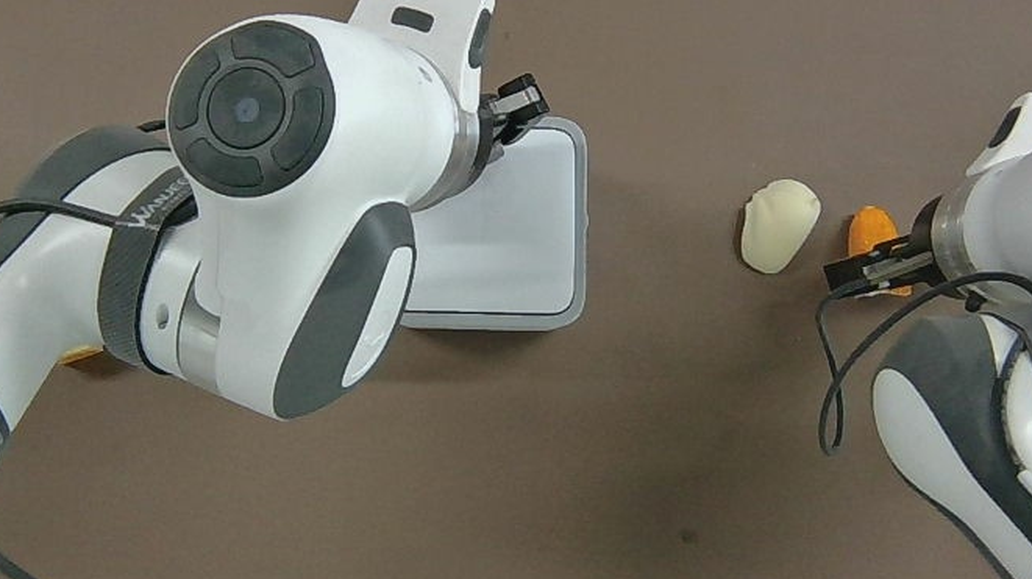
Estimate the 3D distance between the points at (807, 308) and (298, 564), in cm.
45.8
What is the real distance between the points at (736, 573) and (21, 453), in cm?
57.5
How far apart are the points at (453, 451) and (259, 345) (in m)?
0.426
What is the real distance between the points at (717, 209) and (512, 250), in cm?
21.8
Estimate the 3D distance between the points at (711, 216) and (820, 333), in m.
0.129
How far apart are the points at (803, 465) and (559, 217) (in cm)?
29.9
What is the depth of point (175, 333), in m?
0.469
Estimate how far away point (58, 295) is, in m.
0.477
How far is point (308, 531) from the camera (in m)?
0.847
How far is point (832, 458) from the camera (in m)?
0.851
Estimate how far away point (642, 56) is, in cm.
90.0
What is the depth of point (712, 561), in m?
0.849
